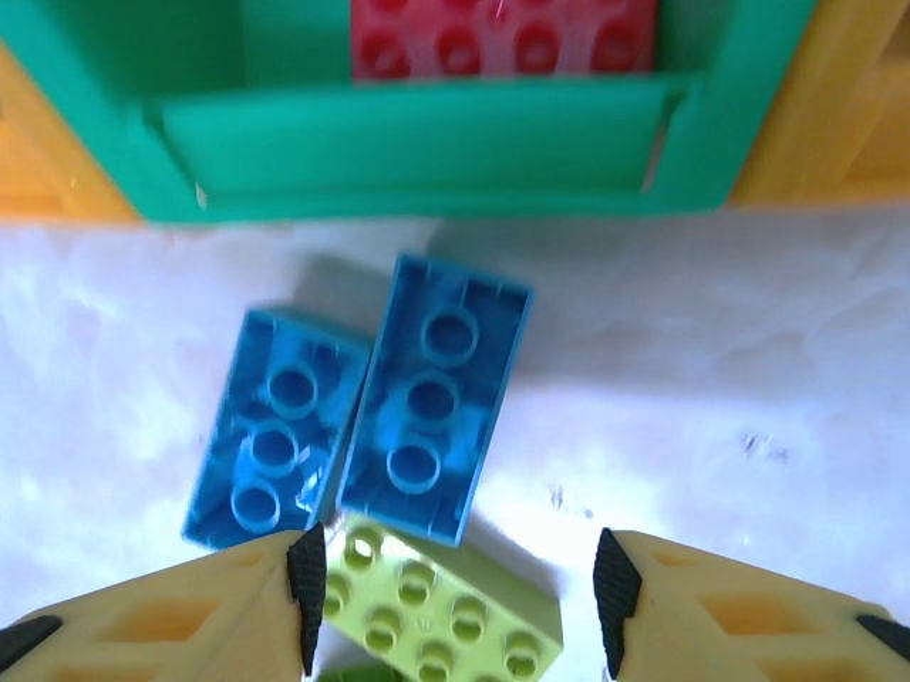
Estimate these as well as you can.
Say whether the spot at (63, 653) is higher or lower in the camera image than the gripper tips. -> In the camera image, the spot at (63, 653) appears lower than the gripper tips.
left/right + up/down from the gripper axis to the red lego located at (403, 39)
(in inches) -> The in-plane displacement from the gripper axis to the red lego located at (403, 39) amounts to 0.4 inches to the left and 3.1 inches up.
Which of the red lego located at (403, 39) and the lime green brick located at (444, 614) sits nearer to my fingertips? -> I'd say the lime green brick.
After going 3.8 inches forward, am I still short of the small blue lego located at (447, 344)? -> No
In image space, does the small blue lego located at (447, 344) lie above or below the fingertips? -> In the photo, the small blue lego located at (447, 344) is above the fingertips.
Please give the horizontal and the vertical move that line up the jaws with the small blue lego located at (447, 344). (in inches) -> Correction is 0.1 inches to the left and 0.7 inches up.
